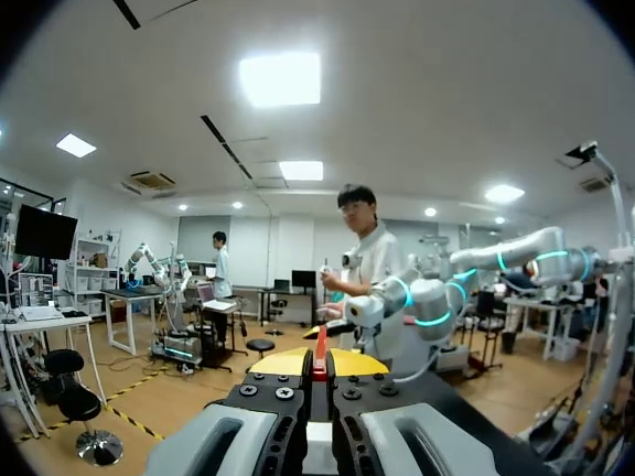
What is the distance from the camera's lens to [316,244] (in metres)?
5.395

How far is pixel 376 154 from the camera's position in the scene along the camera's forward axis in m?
2.812

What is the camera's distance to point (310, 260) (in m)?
5.327

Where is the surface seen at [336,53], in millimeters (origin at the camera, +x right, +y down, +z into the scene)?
(125, -1306, 1261)

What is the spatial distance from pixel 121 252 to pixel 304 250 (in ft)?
13.664

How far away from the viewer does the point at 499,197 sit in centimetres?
359.9

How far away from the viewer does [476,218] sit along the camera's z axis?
188.81 inches

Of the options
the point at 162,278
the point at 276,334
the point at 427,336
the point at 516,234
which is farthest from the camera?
the point at 516,234

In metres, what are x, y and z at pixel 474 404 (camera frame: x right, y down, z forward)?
(1.410, 1.483, 1.326)

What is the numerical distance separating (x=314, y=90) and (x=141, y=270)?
520.6 centimetres

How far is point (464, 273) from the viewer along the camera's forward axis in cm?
78.3

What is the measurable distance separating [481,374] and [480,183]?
9.741ft

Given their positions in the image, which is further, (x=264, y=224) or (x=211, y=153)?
(x=264, y=224)

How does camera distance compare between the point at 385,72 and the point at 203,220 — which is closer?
the point at 385,72

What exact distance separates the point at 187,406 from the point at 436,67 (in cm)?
329.1

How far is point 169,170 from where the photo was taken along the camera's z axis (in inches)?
118.53

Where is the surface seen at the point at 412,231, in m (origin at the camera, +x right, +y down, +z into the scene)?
(2.214, -0.156, 5.124)

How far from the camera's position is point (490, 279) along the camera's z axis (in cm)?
442.3

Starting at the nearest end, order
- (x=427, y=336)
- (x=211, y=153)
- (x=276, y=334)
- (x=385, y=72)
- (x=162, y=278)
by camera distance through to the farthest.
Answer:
(x=427, y=336), (x=385, y=72), (x=162, y=278), (x=211, y=153), (x=276, y=334)

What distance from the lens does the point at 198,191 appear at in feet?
13.076

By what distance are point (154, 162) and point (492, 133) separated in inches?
171.08

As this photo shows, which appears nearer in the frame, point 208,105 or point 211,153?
point 208,105

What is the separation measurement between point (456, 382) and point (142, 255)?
3682 millimetres
